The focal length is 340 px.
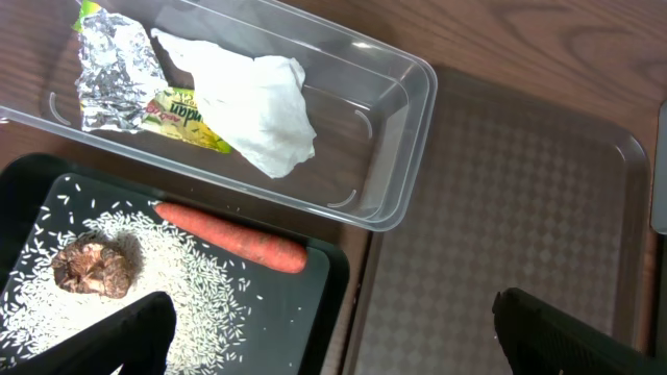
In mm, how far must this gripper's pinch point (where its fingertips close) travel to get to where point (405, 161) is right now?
167

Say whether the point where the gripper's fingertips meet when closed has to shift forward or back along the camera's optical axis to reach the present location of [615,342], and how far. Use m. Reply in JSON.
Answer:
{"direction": "back", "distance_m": 0.031}

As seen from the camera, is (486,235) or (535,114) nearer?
(486,235)

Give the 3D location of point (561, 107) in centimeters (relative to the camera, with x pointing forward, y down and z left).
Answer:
(37.9, -9.1, -25.5)

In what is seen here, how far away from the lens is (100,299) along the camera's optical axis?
27.9 cm

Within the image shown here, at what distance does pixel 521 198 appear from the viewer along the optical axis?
1.182 ft

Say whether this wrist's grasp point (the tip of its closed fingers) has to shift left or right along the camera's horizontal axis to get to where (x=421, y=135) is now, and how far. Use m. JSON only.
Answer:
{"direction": "right", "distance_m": 0.063}

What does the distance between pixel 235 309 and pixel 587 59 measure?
0.48 meters

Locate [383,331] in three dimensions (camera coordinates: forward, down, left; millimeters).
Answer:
(316, 135, -44)

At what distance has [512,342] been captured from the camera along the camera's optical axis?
87 millimetres

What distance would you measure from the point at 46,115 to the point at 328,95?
0.25 meters

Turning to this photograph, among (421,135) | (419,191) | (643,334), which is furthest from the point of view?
(643,334)

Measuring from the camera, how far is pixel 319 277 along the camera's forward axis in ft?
1.03

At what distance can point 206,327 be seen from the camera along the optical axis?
0.29 metres

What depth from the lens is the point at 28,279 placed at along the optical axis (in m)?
0.27

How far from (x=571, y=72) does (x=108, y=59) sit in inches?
18.92

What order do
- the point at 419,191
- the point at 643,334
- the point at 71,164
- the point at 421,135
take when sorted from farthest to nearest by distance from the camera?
the point at 643,334
the point at 419,191
the point at 71,164
the point at 421,135

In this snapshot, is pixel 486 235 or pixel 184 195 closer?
pixel 184 195

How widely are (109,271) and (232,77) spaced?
0.19 meters

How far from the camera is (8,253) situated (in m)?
0.27

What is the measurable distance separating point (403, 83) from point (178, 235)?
231mm

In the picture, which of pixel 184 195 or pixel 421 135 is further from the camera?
pixel 184 195

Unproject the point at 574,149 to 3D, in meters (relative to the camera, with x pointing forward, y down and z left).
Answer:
(0.379, -0.044, -0.270)

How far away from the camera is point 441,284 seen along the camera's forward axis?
33.3 centimetres

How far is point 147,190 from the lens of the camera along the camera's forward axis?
0.29m

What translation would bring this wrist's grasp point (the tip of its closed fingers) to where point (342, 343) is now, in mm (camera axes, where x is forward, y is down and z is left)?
(215, 109, -7)

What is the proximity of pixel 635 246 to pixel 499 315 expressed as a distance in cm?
40.0
